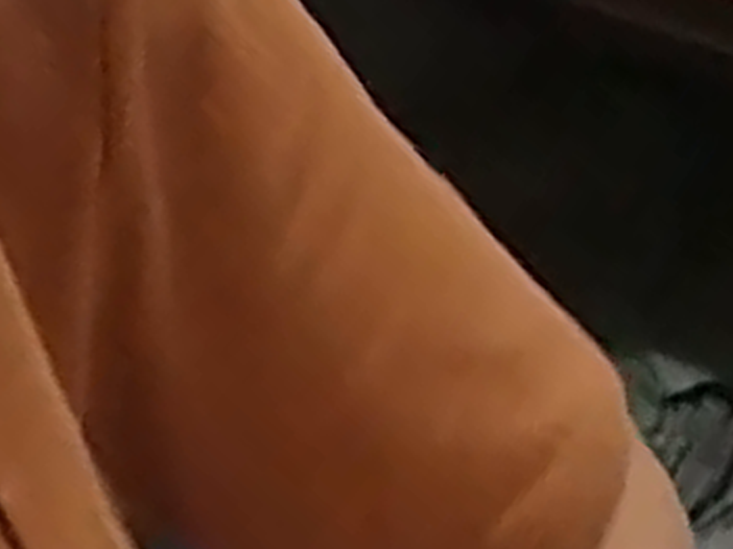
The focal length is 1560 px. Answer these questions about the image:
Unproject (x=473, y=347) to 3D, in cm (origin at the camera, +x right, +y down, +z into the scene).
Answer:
(2.0, 1.3, 28.6)

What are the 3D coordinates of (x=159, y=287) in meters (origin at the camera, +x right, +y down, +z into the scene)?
(-0.032, 0.002, 0.247)

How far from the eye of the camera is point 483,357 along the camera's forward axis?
287 millimetres

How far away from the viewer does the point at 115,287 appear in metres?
0.24

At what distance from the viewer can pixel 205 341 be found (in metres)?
0.25

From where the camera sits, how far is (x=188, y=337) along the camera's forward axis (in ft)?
0.83

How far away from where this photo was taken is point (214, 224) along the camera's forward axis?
0.815 ft

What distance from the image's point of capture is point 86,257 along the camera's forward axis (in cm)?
23.8

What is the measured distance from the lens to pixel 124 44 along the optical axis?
0.749ft

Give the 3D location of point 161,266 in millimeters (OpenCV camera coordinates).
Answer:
(-31, -1, 246)

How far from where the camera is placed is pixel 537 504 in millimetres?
290

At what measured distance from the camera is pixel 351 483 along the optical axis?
271 mm
